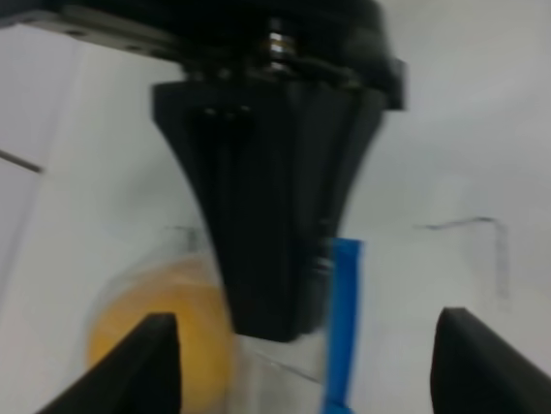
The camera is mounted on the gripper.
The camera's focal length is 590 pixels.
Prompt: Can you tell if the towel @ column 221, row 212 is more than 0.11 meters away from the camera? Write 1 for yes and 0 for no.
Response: Not found

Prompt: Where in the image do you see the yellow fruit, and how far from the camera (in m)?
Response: column 202, row 340, 0.264 meters

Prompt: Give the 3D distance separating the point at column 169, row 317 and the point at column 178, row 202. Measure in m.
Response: 0.304

